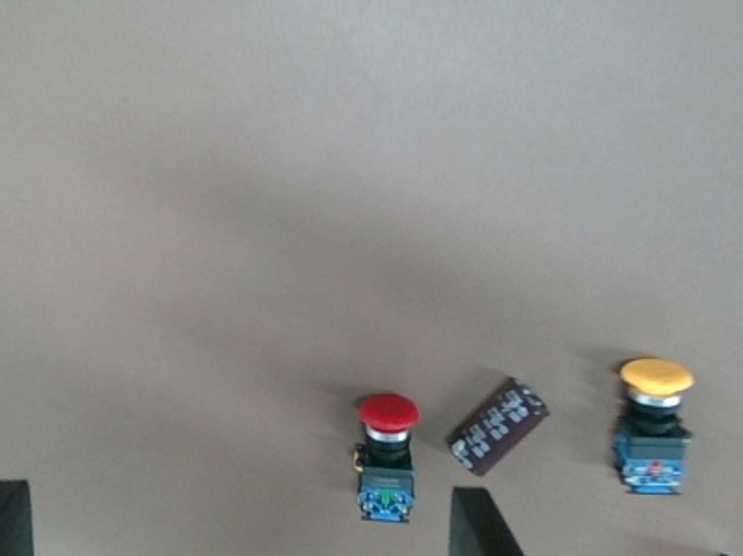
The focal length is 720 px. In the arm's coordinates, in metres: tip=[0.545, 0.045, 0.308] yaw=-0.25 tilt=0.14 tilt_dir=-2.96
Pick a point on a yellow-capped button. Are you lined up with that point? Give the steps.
Yellow-capped button: pixel (656, 378)
Going straight down, the gripper lands at: (336, 250)
Error right in the image ≈ 0.195 m
Error up in the image ≈ -0.071 m
Image right, in the arm's axes = (cos(yaw), sin(yaw)) = (cos(-0.25), sin(-0.25)) = (0.969, -0.247)
Image up, in the arm's axes = (-sin(yaw), cos(yaw)) = (0.247, 0.969)
Move = error right × image right + error up × image up = 0.195 × (0.969, -0.247) + (-0.071) × (0.247, 0.969) = (0.171, -0.117) m
New position = tip + move = (0.545, 0.045) + (0.171, -0.117) = (0.716, -0.072) m
Distance to move = √(0.171² + (-0.117)²) = 0.207 m
Lined up (within 0.02 m)? 0.207 ≥ 0.02, so no
